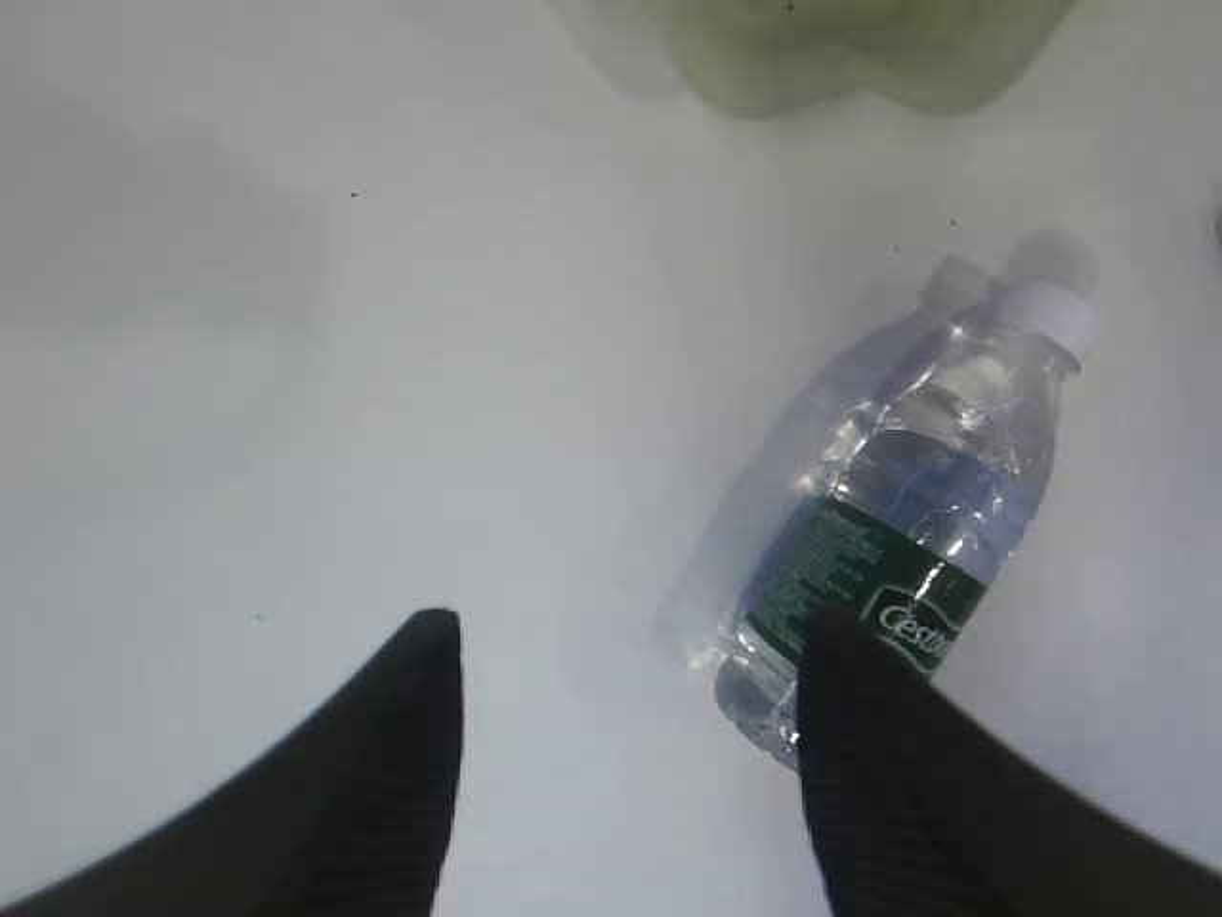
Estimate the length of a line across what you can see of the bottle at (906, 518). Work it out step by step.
Physical size ≈ 17.6 cm
Endpoints: (759, 745), (1056, 287)
Size in the image = √((1056 - 759)² + (745 - 287)²) = 546 px
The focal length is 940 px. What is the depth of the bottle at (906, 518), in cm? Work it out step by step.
Depth = focal length × physical size / size in the image = 940 × 17.6 / 546 = 30.3 cm
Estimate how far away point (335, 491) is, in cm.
35.6
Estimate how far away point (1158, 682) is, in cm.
34.9
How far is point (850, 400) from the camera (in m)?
0.347
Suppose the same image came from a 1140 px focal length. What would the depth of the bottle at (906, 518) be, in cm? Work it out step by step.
Depth = focal length × physical size / size in the image = 1140 × 17.6 / 546 = 36.7 cm
